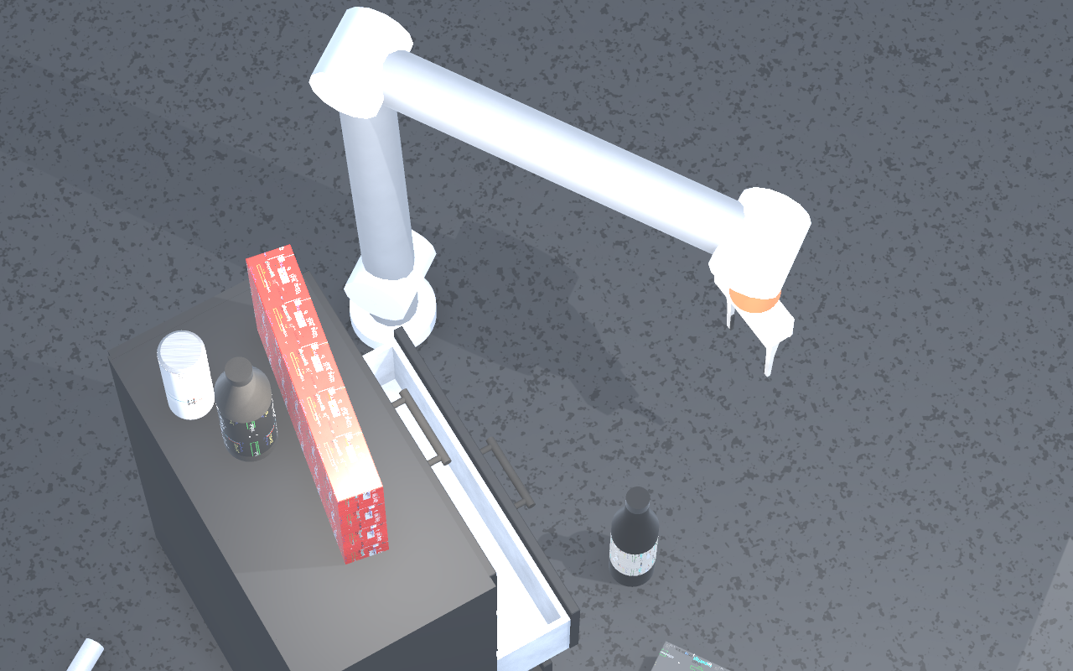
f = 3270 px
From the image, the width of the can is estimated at 0.05 meters.
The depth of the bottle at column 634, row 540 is 4.08 meters.
